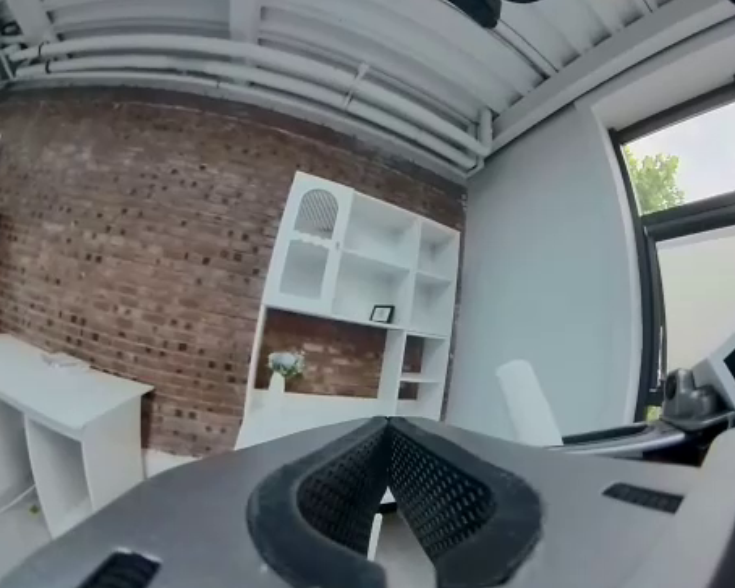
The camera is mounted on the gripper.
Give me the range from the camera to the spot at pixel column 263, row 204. approximately 1.340 m
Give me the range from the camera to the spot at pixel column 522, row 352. approximately 1.263 m
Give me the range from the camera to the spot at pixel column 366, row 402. approximately 1.341 m
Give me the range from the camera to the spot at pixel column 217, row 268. approximately 1.220 m
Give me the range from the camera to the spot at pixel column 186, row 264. approximately 1.158 m
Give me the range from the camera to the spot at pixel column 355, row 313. approximately 1.406 m
